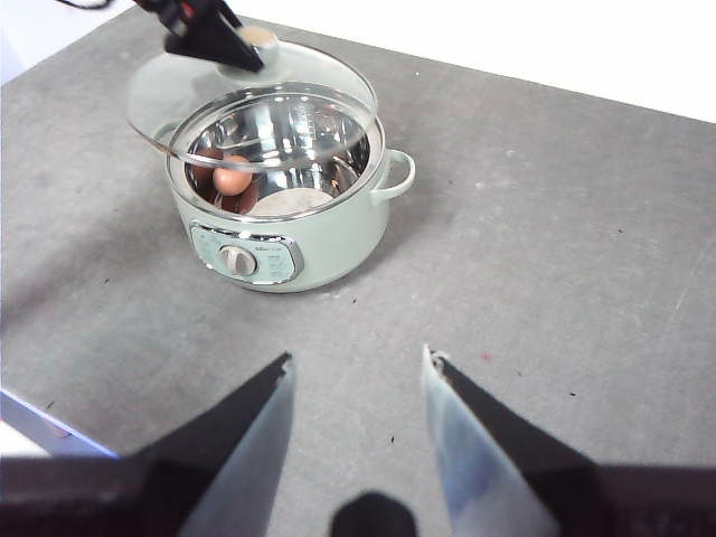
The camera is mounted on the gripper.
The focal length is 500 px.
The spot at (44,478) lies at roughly 0.053 meters from the camera.
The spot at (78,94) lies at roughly 0.840 meters from the camera.
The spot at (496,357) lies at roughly 0.528 meters from the camera.
